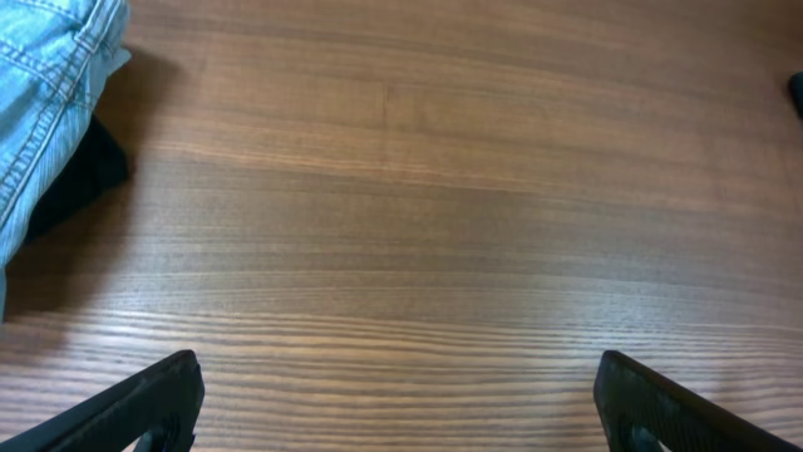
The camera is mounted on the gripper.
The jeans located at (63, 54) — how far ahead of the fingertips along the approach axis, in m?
0.208 meters
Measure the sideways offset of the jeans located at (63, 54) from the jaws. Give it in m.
left 0.216 meters
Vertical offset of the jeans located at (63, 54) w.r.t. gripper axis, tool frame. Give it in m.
up 0.058 meters
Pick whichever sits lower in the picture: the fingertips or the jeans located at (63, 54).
the fingertips
